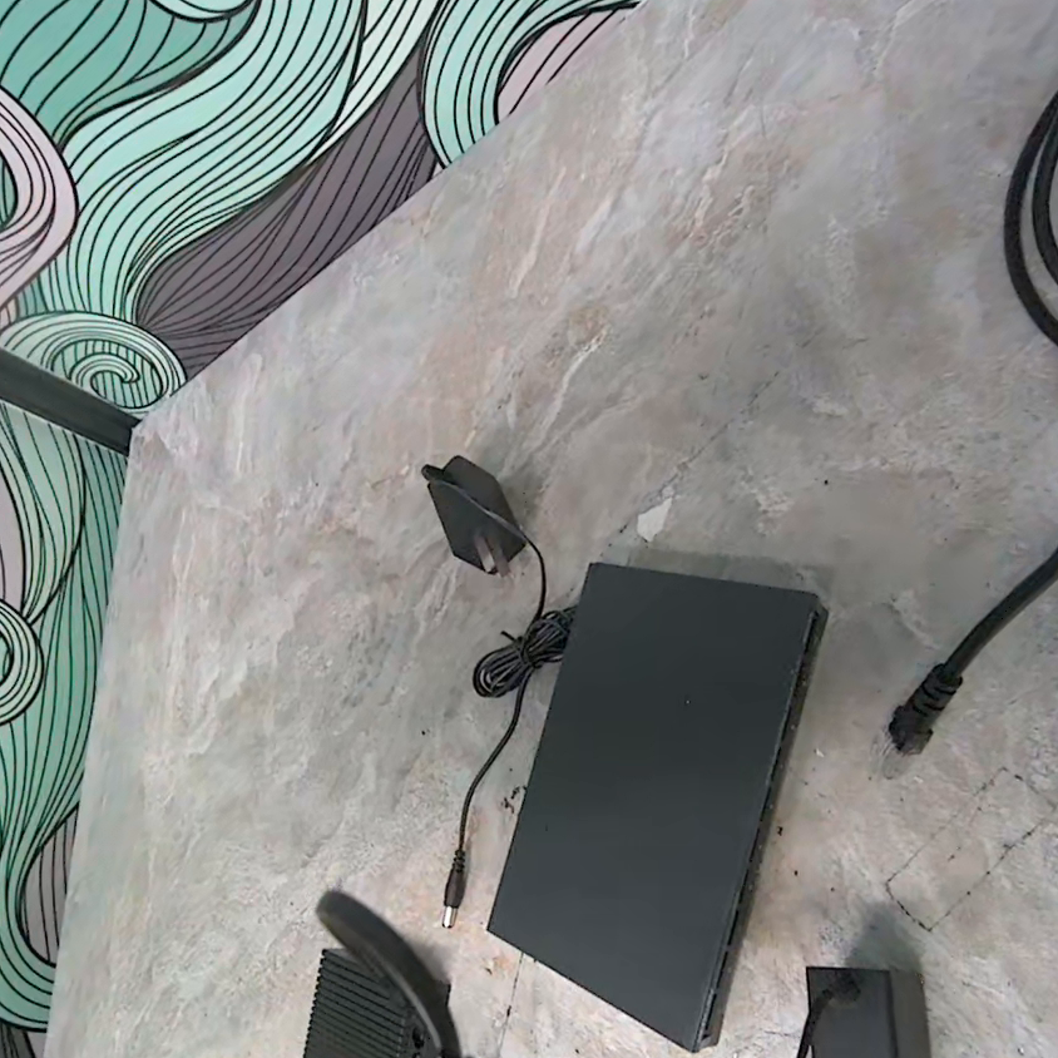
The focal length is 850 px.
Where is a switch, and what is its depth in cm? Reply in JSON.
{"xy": [648, 796], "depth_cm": 33.0}
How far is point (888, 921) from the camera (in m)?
0.29
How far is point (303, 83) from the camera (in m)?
0.57
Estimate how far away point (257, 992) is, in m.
0.50
